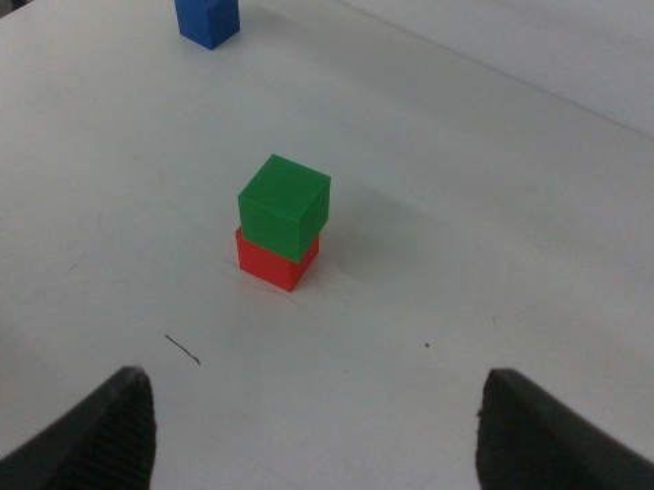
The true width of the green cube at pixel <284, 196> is 0.066 meters.
